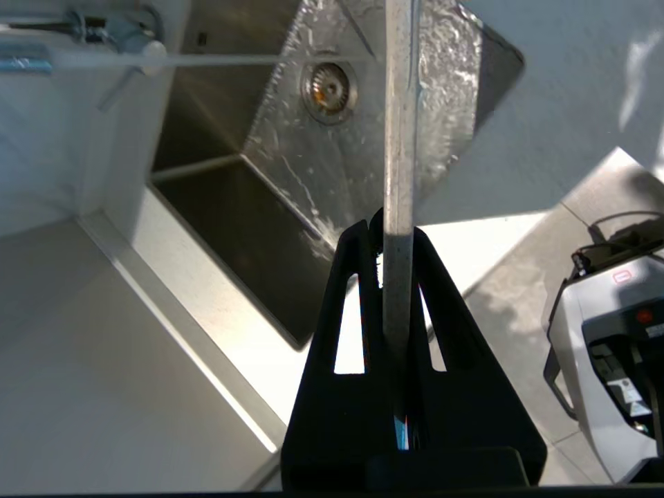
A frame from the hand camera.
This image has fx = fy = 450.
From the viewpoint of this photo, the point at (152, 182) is 31.3 inches away.
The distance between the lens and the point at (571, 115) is 14.3 inches.
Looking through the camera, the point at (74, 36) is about 21.9 inches away.
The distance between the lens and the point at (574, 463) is 55.7 inches.
